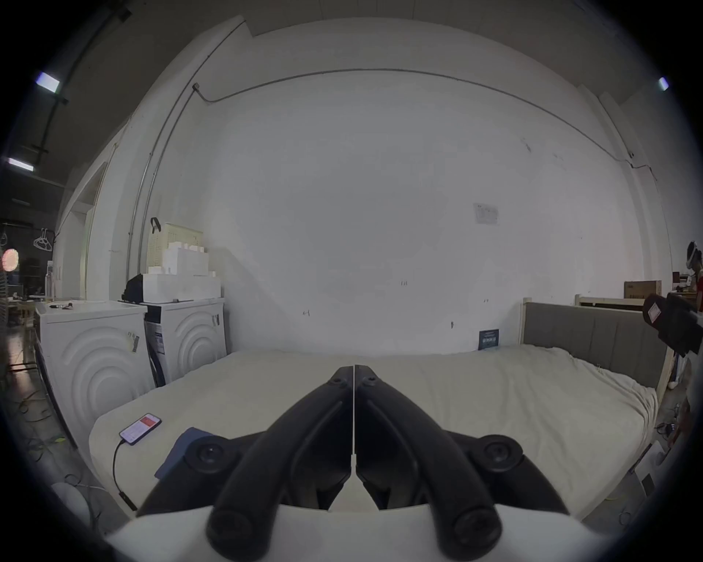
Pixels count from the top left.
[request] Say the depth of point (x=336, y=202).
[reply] 1.38 m.
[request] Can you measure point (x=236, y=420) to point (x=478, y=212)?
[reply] 1.81 m.
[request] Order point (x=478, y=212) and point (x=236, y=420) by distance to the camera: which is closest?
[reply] Point (x=236, y=420).
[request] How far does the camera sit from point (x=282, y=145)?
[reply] 1.42 m.
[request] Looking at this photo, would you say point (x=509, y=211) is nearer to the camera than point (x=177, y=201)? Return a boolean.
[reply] True
